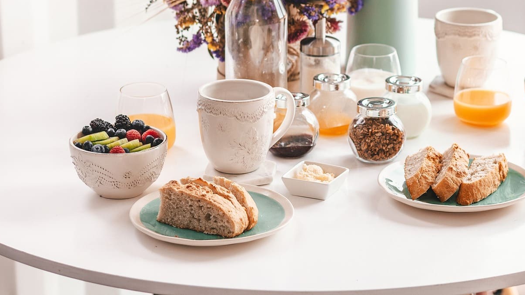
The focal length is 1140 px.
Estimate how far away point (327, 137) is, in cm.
148.2
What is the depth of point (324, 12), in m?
1.555
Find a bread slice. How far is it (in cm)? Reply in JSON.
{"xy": [202, 207], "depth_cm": 119.6}
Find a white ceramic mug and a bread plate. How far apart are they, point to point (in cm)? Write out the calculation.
White ceramic mug: pixel (240, 123), depth ≈ 130.8 cm
Bread plate: pixel (166, 232), depth ≈ 119.7 cm
Gap across the image ≈ 13.0 cm
Depth gap = 130.8 - 119.7 = 11.1 cm
Straight-line distance = sqrt(gap across the image^2 + depth gap^2) = sqrt(13.0^2 + 11.1^2) = 17.1 cm
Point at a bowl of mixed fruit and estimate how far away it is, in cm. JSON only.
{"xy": [118, 156], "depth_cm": 125.2}
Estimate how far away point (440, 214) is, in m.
1.262
